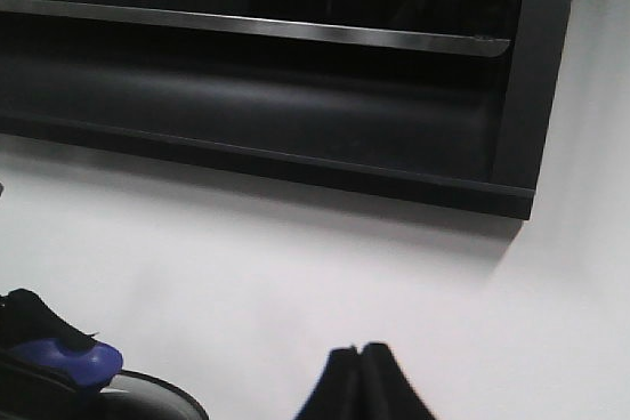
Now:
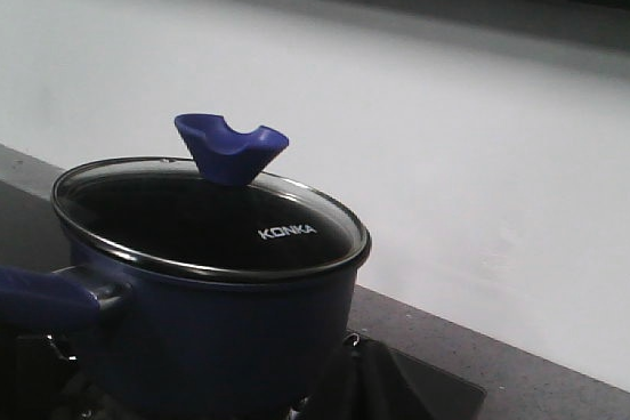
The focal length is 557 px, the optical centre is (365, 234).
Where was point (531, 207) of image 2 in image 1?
hidden
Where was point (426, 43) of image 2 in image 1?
[287, 221]
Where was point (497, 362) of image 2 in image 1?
out of view
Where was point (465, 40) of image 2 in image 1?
[321, 219]
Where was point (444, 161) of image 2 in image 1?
[313, 327]
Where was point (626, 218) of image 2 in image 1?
[477, 374]
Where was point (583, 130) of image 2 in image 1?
[431, 296]
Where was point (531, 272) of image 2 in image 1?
out of view
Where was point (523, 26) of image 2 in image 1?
[370, 208]
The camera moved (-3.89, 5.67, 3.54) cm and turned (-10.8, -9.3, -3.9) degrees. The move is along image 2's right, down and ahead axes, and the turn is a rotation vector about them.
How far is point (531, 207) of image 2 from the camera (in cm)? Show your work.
Same point in image 1: hidden, so can't triangulate
Depth ≈ 52.0 cm
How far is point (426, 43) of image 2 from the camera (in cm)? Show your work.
Same point in image 1: (287, 221)
Lens distortion: small
With the camera's turn undone = (287, 221) rotated by (10.8, 9.3, 3.9) degrees = (382, 112)
Parallax in y = 112 - 43 = 69 px
Pixels from centre = 112 - 234 = -122 px
Depth = (focal length × move down - pixels from centre × move ahead) / parallax = (557 × 5.67 - (-122) × 3.54) / 69 = (3158.19 - (-431.88)) / 69 = 3590.07 / 69 = 52.0 cm
